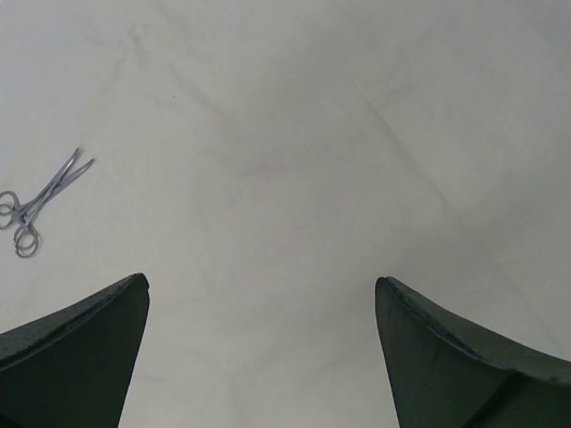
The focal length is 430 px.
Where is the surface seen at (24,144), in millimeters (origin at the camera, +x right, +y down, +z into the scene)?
(-263, -70, 424)

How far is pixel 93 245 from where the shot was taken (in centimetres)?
40.6

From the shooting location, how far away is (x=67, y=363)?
90mm

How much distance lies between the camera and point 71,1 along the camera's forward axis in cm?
41.9

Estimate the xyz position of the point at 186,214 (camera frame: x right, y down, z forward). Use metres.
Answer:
(-0.091, 0.001, 0.389)

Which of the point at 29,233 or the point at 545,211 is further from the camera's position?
the point at 29,233

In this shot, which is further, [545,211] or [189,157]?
[189,157]

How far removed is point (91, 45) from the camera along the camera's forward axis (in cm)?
41.3

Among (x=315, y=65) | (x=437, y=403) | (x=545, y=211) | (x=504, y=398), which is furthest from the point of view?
(x=315, y=65)

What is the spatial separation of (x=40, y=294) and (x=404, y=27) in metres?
0.42

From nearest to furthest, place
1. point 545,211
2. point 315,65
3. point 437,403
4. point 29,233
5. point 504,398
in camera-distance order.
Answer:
point 504,398 → point 437,403 → point 545,211 → point 315,65 → point 29,233

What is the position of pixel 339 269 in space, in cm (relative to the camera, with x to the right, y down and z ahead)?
(4.5, 4.8, 36.2)

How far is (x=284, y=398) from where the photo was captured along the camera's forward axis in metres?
0.37

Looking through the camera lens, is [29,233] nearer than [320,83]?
No

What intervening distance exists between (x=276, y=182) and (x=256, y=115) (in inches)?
2.45

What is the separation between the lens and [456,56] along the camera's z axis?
35.2 cm

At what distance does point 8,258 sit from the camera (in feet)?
1.39

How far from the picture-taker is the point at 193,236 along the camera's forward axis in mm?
388

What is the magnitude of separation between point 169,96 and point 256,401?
28.9 cm

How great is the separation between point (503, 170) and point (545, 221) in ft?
0.17

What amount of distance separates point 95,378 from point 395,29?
352 mm

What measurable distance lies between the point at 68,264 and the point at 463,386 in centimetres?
41.4

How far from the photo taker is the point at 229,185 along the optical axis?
383 millimetres
